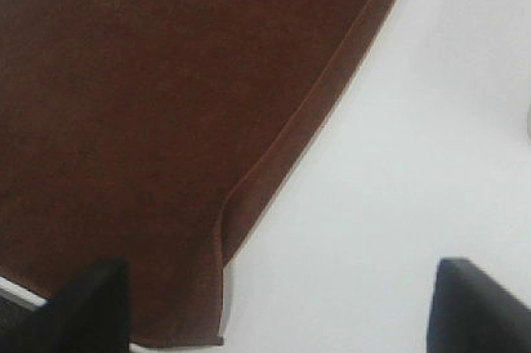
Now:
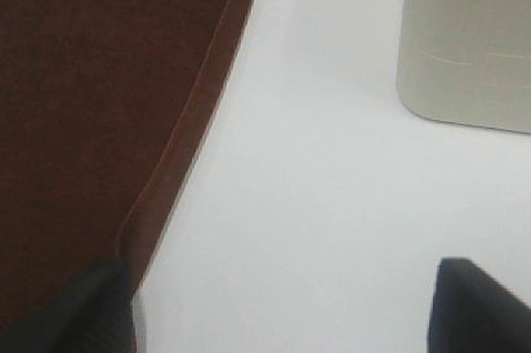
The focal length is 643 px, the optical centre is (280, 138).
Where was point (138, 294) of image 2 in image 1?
[232, 262]
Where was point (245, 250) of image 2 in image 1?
[339, 246]
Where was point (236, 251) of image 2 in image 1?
[330, 246]
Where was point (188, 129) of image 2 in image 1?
[306, 118]
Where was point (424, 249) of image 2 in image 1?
[523, 288]
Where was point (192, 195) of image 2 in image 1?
[298, 182]
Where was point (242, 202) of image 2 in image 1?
[345, 200]
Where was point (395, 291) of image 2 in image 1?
hidden
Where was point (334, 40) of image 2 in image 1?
[468, 59]
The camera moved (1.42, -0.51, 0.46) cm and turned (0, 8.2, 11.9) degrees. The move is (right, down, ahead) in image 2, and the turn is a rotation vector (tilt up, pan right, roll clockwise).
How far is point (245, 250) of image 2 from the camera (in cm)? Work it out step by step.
Same point in image 1: (339, 246)
Lens distortion: small
Without the rotation = (339, 246) rotated by (0, -8.2, -11.9) degrees = (268, 241)
Shift in x = 268 - 245 = 23 px
Pixels from centre = 268 - 280 = -12 px
Depth = (focal length · move right - pixels from centre · move ahead) / shift = (643 · 1.42 - (-12) · 0.46) / 23 = (913.06 - (-5.52)) / 23 = 918.58 / 23 = 39.9 cm
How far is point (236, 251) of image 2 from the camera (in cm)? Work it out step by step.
Same point in image 1: (330, 246)
Lens distortion: small
Without the rotation = (330, 246) rotated by (0, -8.2, -11.9) degrees = (260, 243)
Shift in x = 260 - 236 = 24 px
Pixels from centre = 260 - 280 = -20 px
Depth = (focal length · move right - pixels from centre · move ahead) / shift = (643 · 1.42 - (-20) · 0.46) / 24 = (913.06 - (-9.2)) / 24 = 922.26 / 24 = 38.4 cm
